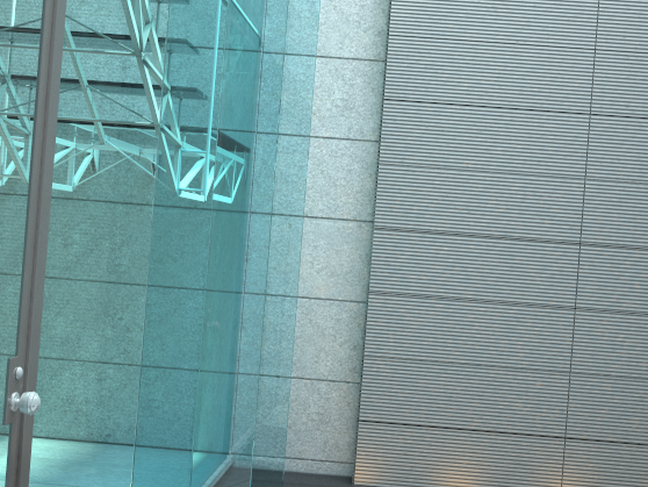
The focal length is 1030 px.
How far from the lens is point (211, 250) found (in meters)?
3.29

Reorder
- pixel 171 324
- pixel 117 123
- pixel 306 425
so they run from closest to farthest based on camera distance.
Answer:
1. pixel 117 123
2. pixel 171 324
3. pixel 306 425

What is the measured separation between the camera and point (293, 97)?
166 inches

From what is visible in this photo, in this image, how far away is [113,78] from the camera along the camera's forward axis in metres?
2.78

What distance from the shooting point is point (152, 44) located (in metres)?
3.15

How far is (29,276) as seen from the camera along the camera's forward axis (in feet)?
7.52

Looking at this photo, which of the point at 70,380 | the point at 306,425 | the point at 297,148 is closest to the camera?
the point at 70,380

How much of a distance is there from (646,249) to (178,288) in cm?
252

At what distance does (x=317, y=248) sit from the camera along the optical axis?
5160 millimetres

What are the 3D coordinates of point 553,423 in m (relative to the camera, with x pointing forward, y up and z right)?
(4.87, -0.86, 1.10)

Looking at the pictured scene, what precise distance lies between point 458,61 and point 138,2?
7.50ft

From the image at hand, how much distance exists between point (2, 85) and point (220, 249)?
1291mm

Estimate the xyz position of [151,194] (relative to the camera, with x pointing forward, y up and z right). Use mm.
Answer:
(3272, 154, -542)

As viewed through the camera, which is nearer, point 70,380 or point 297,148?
point 70,380

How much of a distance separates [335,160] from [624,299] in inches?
61.6

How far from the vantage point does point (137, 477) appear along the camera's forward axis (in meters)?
3.30

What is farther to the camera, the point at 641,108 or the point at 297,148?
the point at 641,108

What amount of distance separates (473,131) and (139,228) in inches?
87.1

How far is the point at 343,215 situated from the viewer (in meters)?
5.15

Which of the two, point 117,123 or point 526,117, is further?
point 526,117

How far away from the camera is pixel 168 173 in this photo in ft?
10.8

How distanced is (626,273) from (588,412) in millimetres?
686

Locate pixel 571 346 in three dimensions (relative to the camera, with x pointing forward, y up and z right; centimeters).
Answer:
(493, -50, 120)
